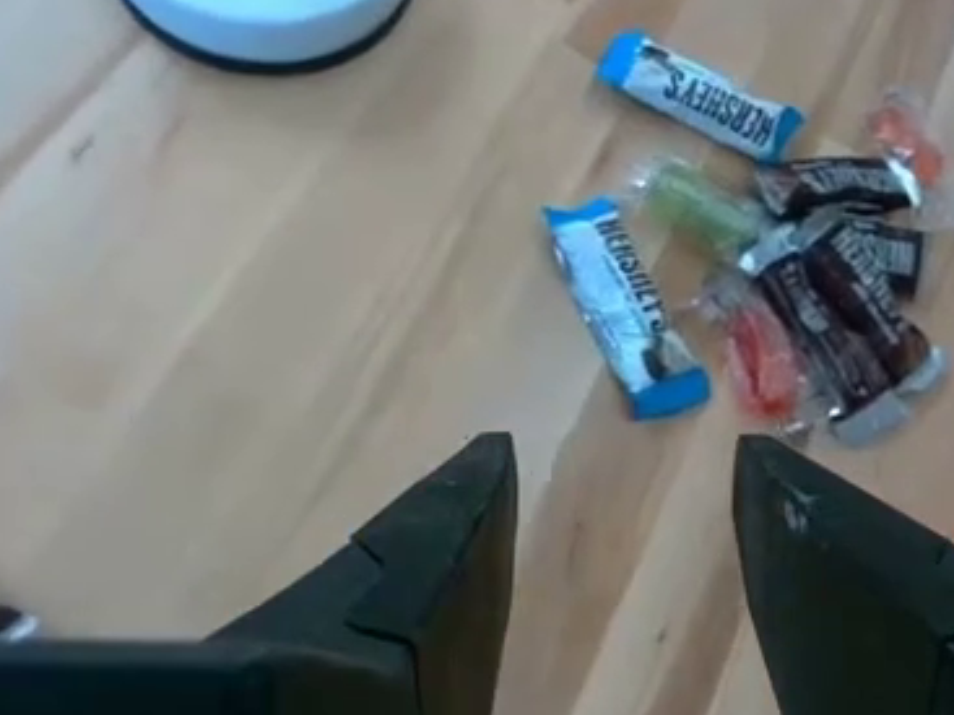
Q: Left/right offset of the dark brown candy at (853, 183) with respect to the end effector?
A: Right 12.1 centimeters.
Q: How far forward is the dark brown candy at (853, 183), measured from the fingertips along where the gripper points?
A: 27.8 centimeters.
